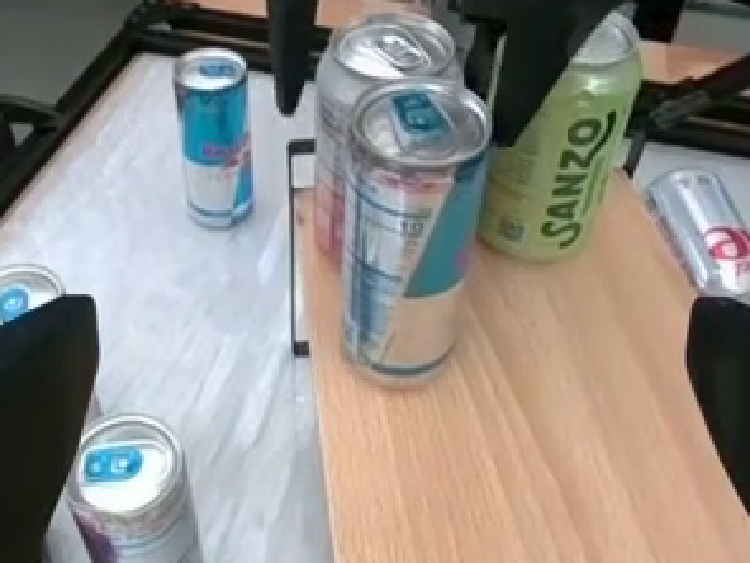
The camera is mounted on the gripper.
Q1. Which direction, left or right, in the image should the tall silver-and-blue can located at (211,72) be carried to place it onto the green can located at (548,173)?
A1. Right.

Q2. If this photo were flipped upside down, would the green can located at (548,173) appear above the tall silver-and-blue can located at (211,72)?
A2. Yes.

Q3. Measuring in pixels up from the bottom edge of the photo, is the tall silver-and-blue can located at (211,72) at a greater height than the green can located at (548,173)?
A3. Yes.

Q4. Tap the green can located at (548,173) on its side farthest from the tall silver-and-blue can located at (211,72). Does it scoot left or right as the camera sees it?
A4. Left.

